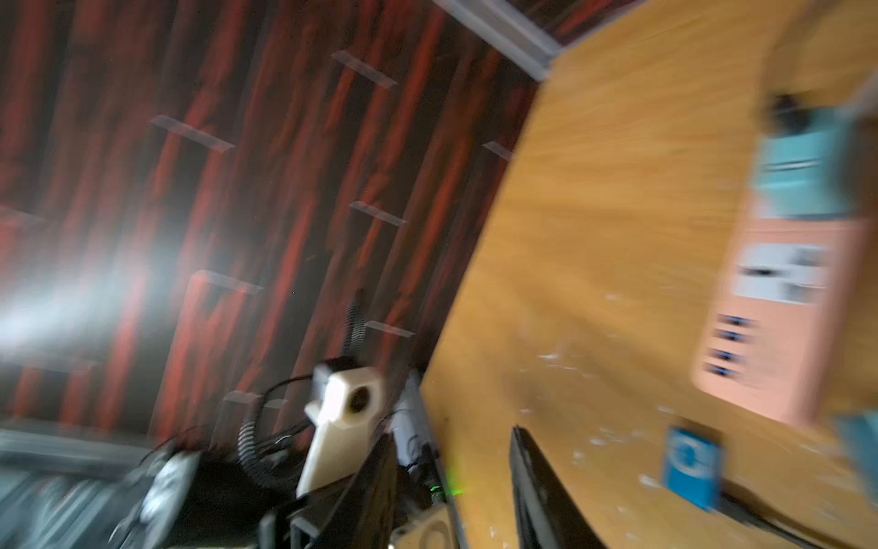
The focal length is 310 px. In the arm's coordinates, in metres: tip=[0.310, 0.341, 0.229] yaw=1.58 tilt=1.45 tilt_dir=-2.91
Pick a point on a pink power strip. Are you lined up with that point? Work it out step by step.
Pink power strip: pixel (773, 326)
Where the gripper would land if lowered vertically: (804, 533)
Gap right in the image: about 0.057 m, ignoring height (the point only appears left of the landing spot because of the viewpoint)
Gap up in the image: about 0.075 m
Image right, in the arm's axes = (cos(yaw), sin(yaw)) = (cos(1.58), sin(1.58)) = (-0.009, 1.000)
Image up, in the arm's axes = (-sin(yaw), cos(yaw)) = (-1.000, -0.009)
Move = gap right * image right + gap up * image up = 0.057 * (-0.009, 1.000) + 0.075 * (-1.000, -0.009) = (-0.076, 0.056) m
Goal = tip + move = (0.310, 0.341) + (-0.076, 0.056) = (0.234, 0.397) m
Distance to move = sqrt((-0.076)^2 + 0.056^2) = 0.094 m
Lined up (within 0.02 m)? 0.094 >= 0.02, so no
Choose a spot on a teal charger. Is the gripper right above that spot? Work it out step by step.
Teal charger: pixel (803, 181)
Where the gripper would land if lowered vertically: (804, 533)
Gap right in the image: about 0.113 m
Gap up in the image: about 0.103 m
Image right, in the arm's axes = (cos(yaw), sin(yaw)) = (cos(1.58), sin(1.58)) = (-0.009, 1.000)
Image up, in the arm's axes = (-sin(yaw), cos(yaw)) = (-1.000, -0.009)
Move = gap right * image right + gap up * image up = 0.113 * (-0.009, 1.000) + 0.103 * (-1.000, -0.009) = (-0.104, 0.112) m
Goal = tip + move = (0.310, 0.341) + (-0.104, 0.112) = (0.206, 0.453) m
Distance to move = sqrt((-0.104)^2 + 0.112^2) = 0.153 m
Lined up (within 0.02 m)? 0.153 >= 0.02, so no
